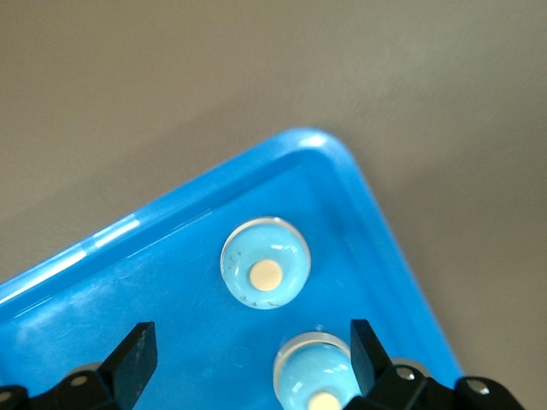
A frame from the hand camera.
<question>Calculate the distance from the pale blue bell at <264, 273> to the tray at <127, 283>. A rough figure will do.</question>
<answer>11 centimeters</answer>
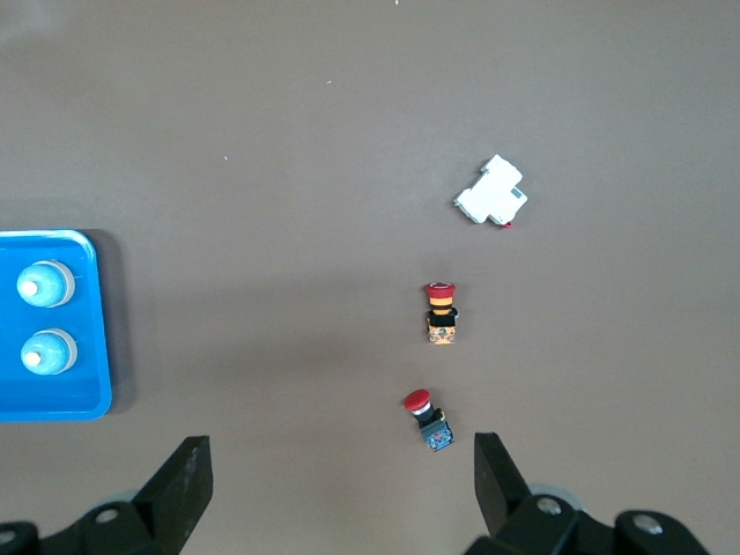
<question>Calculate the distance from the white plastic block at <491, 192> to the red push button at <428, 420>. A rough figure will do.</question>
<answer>31 centimeters</answer>
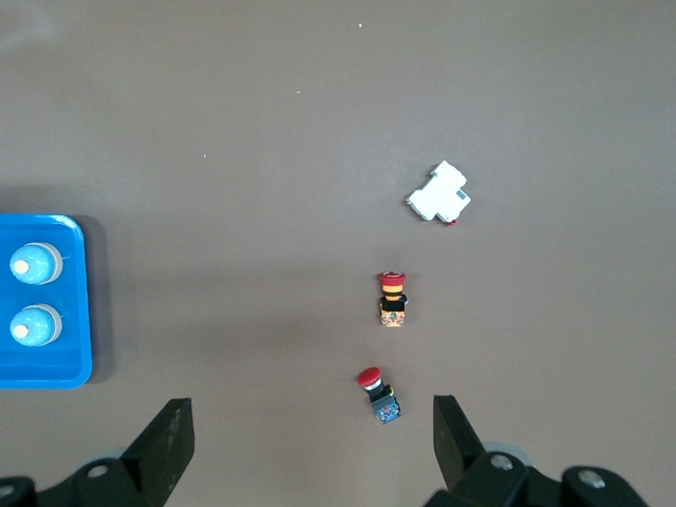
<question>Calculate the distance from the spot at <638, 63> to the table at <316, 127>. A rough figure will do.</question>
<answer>47 centimeters</answer>
